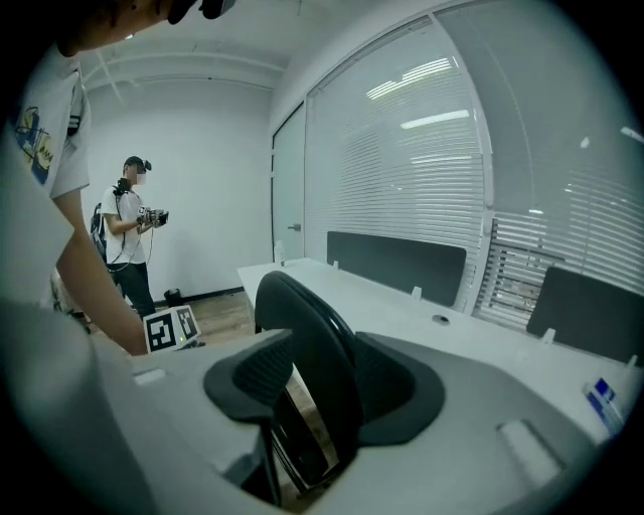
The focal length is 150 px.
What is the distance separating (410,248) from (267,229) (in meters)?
2.03

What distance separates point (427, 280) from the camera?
542 millimetres

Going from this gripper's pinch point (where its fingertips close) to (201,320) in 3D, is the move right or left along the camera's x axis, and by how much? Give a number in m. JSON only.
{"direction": "left", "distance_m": 1.418}

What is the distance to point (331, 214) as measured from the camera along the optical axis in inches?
40.18

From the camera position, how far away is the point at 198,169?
1462 millimetres

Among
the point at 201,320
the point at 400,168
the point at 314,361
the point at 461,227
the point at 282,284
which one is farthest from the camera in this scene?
the point at 201,320

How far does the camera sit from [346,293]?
0.66m

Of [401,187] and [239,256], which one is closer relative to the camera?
[401,187]

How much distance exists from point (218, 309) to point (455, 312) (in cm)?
225.6

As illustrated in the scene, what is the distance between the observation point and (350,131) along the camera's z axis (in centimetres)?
78.0

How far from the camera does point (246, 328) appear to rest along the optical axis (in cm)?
139.1

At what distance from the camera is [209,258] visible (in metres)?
1.78

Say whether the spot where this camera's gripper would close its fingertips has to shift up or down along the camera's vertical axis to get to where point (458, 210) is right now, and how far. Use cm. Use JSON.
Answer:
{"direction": "up", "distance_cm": 23.1}

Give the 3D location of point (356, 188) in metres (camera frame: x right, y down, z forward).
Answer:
(0.184, -0.402, 0.821)

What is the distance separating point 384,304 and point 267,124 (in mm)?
2832

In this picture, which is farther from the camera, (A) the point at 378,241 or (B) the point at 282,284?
(A) the point at 378,241

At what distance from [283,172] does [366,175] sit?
4.058 feet

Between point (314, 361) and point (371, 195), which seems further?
point (371, 195)

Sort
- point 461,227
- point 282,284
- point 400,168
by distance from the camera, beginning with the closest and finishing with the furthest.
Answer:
1. point 282,284
2. point 461,227
3. point 400,168

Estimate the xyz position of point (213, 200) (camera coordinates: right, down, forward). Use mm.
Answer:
(-1468, -761, 1671)

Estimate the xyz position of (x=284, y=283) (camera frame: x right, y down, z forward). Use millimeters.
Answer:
(-67, 42, 244)

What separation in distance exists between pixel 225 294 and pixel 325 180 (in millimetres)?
2093

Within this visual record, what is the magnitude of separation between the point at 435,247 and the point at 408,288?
21.1 cm

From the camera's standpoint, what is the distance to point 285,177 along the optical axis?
1567 mm

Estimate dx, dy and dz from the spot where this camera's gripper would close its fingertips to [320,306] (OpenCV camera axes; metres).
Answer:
(0.002, 0.000, 0.055)

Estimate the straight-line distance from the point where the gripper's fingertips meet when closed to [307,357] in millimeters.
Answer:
84

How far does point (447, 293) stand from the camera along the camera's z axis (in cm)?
48.0
